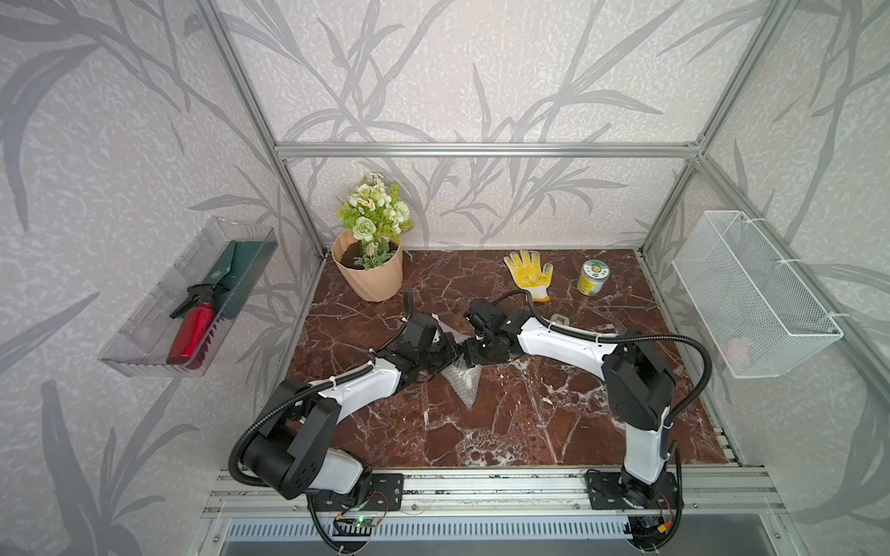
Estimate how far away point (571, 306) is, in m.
1.076
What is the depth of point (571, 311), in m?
1.067
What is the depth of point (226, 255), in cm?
76.8
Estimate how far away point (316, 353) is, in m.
0.973
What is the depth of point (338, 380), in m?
0.524
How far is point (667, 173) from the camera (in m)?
1.042
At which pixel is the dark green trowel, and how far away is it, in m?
(235, 269), 0.746 m
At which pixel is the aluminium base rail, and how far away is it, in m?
(225, 492), 0.764 m
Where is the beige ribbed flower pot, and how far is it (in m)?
(380, 284), 0.983 m
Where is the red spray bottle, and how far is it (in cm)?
(187, 347), 57.3 cm
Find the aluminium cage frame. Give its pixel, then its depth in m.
(285, 152), 0.949 m
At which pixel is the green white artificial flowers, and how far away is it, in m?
(373, 209), 0.917 m
